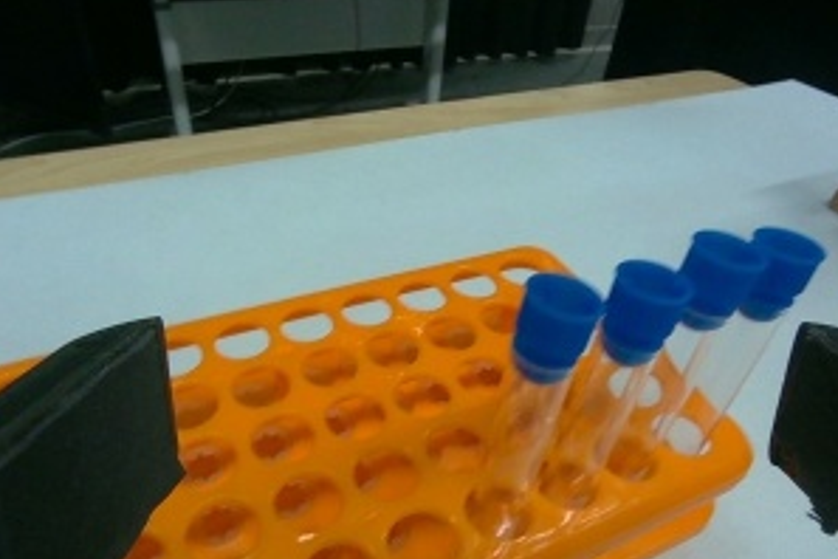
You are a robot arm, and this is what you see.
How wide should I open the fingers to get around the blue cap located at (650, 297), in mm? Roughly is fine.
14 mm.
Okay, and how long is the blue cap located at (650, 297), in mm? Roughly is fine.
23 mm.
Using depth, how far is the orange rack located at (311, 551) from the blue cap located at (650, 297), in mm? Roughly is fine.
100 mm.
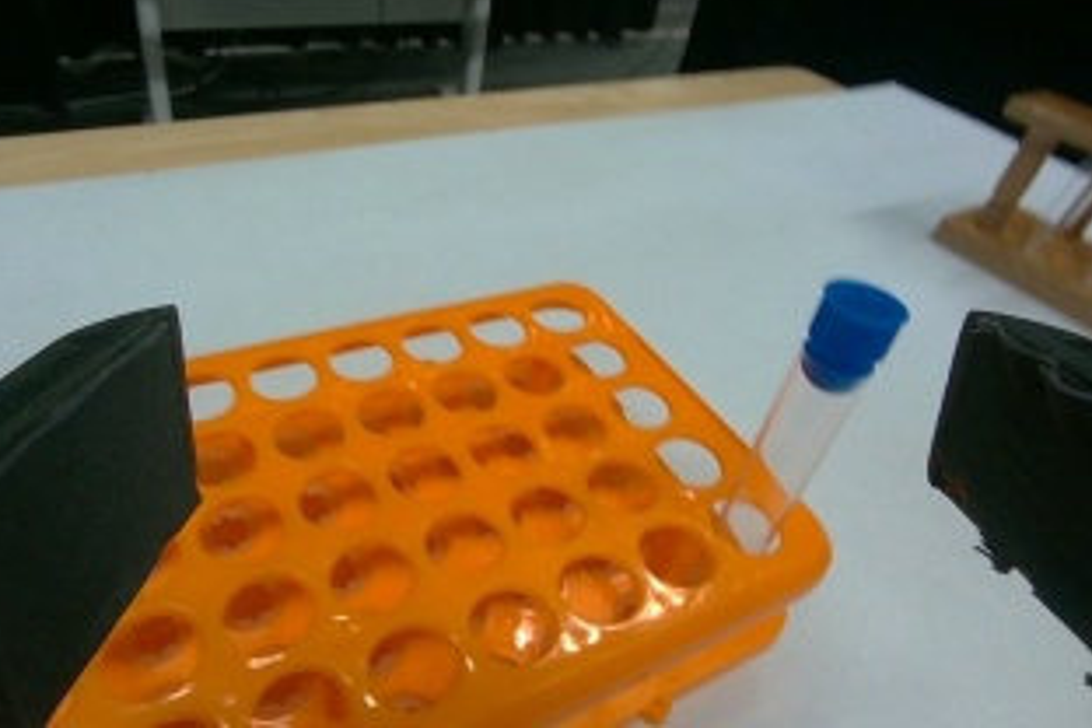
Using depth, how far is the orange plastic rack located at (456, 561) from the blue cap located at (859, 320), in mm? Roughly is fine.
101 mm.
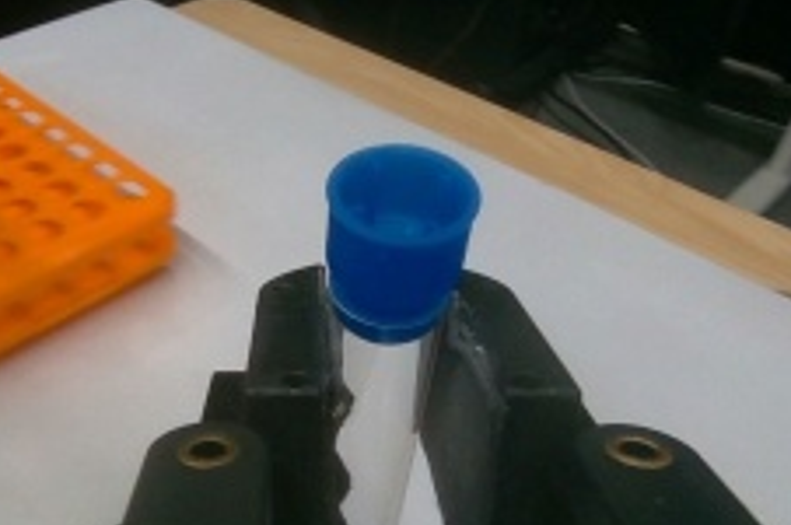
Using depth, how far is the blue cap located at (400, 190) from the orange rack located at (54, 215), in mm? Roughly is fine.
294 mm.
